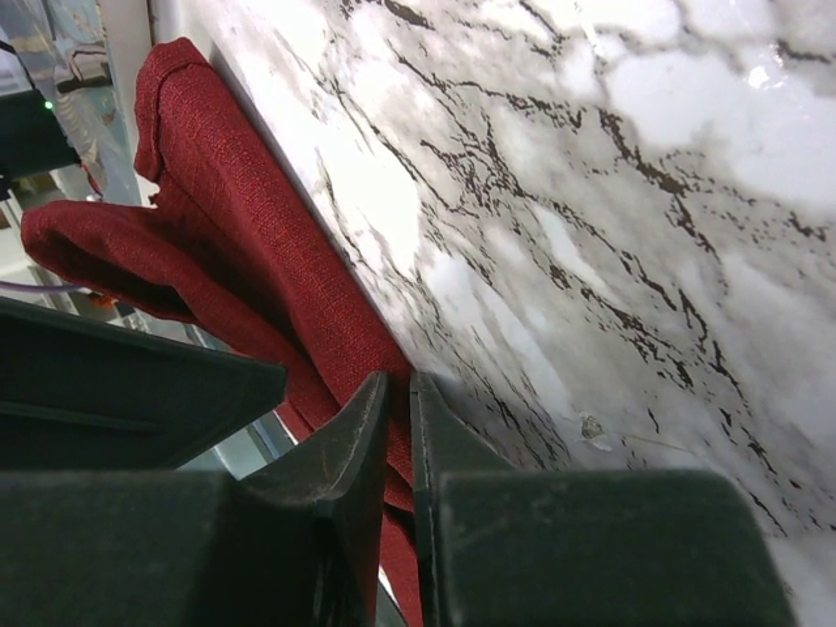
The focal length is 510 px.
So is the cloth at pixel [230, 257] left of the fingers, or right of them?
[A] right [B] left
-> B
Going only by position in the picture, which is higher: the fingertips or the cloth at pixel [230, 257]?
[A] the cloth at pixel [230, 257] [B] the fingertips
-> A
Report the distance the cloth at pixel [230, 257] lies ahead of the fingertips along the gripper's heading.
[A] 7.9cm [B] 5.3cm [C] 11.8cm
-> B
